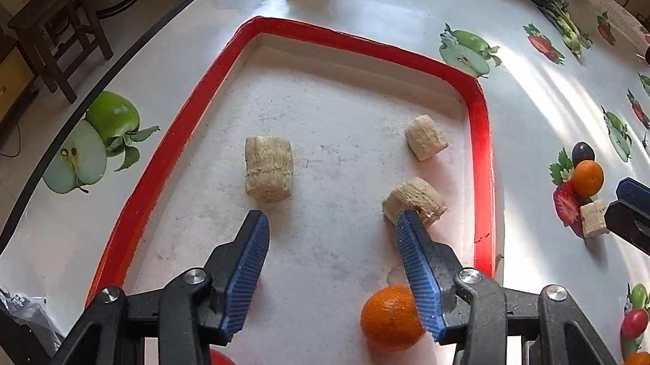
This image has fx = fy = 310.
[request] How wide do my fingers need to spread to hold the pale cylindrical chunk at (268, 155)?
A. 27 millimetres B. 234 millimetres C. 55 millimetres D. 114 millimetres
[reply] A.
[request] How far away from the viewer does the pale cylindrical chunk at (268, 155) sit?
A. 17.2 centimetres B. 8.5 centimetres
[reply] A.
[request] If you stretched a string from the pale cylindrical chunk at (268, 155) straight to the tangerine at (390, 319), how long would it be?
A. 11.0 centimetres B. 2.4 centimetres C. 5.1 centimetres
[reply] A.
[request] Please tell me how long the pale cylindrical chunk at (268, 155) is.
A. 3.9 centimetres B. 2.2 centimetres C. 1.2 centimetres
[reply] A.
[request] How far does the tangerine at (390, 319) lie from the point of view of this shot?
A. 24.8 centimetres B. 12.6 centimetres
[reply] B.
